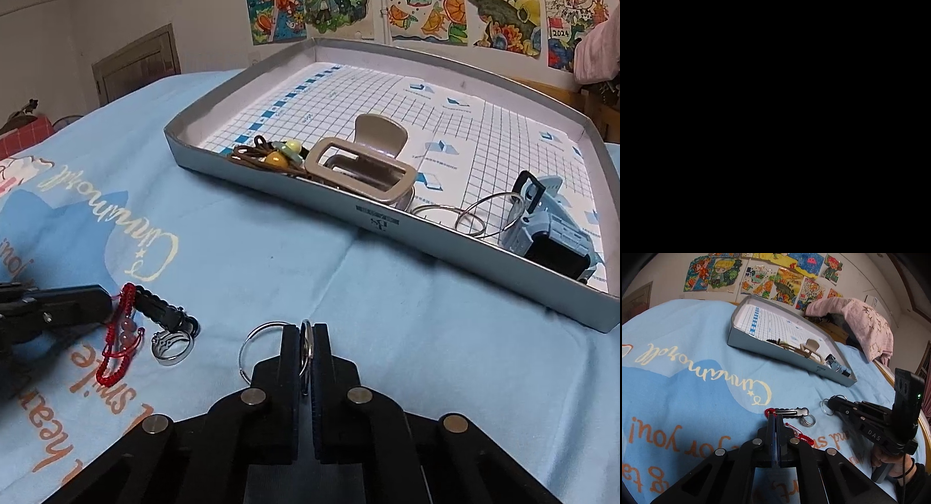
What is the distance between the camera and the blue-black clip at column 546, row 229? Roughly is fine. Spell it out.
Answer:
Twelve centimetres
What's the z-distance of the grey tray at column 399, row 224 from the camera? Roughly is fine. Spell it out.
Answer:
Sixteen centimetres
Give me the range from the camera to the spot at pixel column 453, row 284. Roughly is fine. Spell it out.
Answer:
Fifteen centimetres
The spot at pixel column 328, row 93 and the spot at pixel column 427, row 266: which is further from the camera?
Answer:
The spot at pixel column 328, row 93
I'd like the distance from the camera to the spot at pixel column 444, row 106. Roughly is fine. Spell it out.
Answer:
Twenty-six centimetres
